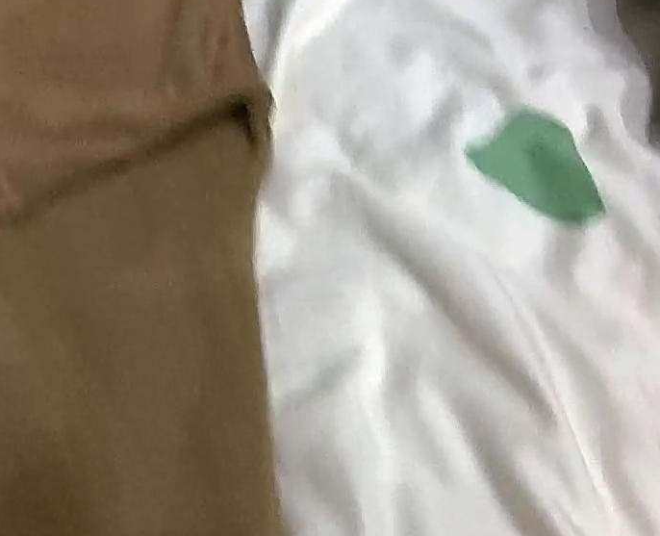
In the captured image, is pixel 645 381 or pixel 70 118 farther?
pixel 70 118

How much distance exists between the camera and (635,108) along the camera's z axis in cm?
26.0

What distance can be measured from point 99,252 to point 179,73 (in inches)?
3.40

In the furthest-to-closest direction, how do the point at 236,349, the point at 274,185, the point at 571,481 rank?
the point at 274,185 → the point at 236,349 → the point at 571,481

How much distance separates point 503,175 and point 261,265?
93mm

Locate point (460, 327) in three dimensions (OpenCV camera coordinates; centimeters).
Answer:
(4.1, 1.8, 22.3)

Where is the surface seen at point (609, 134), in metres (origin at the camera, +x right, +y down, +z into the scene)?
(0.107, -0.054, 0.255)

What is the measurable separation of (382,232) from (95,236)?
10.4cm

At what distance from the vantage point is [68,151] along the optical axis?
0.27 meters

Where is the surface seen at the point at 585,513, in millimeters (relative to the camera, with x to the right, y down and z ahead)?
(77, 67, 192)

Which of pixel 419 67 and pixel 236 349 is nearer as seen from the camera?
pixel 236 349

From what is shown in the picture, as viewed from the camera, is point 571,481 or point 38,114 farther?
point 38,114

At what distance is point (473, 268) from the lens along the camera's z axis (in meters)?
0.23

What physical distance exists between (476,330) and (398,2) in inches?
6.17

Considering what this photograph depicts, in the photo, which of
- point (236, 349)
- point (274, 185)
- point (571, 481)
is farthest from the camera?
point (274, 185)

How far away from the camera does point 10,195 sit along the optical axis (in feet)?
0.88

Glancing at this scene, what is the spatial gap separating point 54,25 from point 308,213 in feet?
0.56

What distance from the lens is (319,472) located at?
0.21m

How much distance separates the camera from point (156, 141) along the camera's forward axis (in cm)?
26.8

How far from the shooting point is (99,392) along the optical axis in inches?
8.81

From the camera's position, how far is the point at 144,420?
21.7cm

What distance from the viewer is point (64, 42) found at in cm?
31.0
